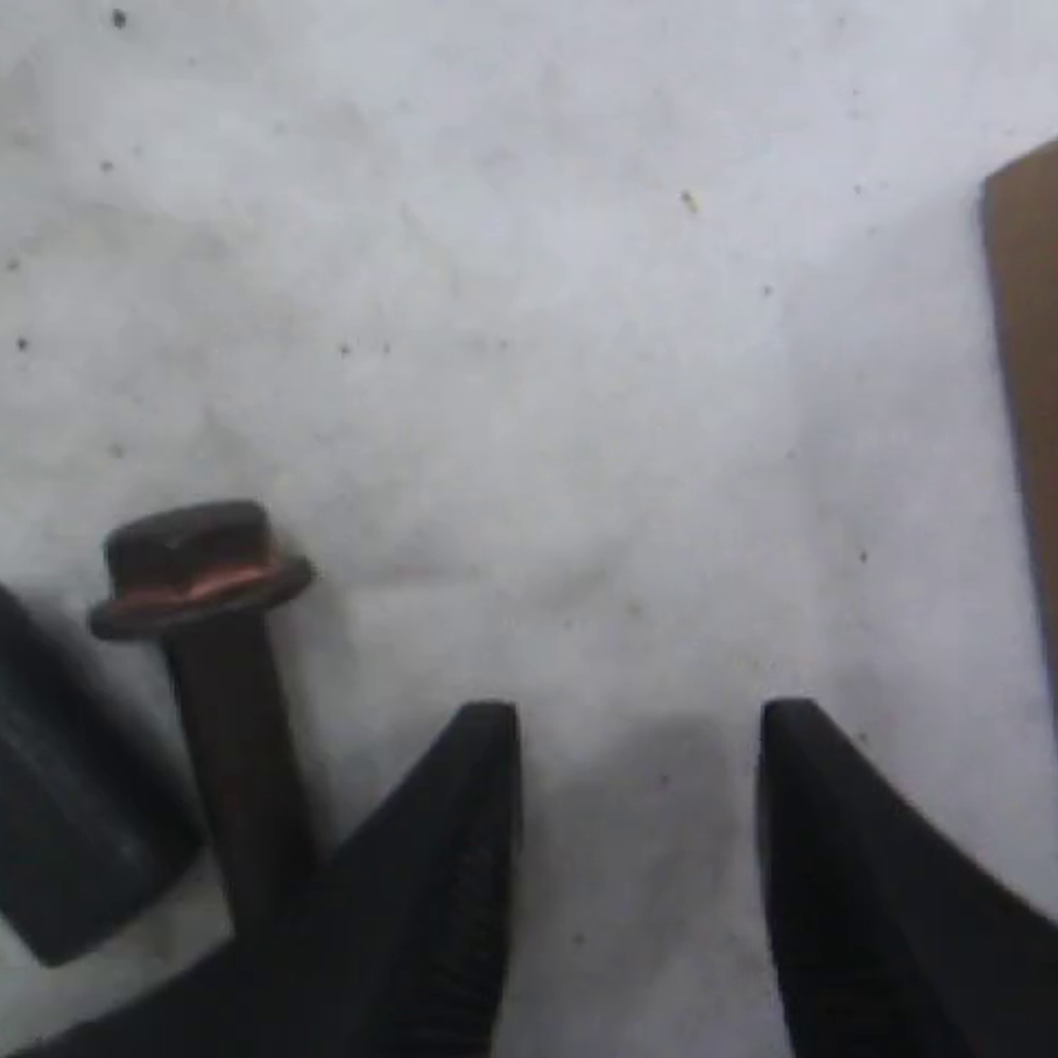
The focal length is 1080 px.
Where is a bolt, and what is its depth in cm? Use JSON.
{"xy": [197, 571], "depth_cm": 10.1}
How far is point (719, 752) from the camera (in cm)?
13.3
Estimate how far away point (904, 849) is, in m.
0.09
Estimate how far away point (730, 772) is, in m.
0.13
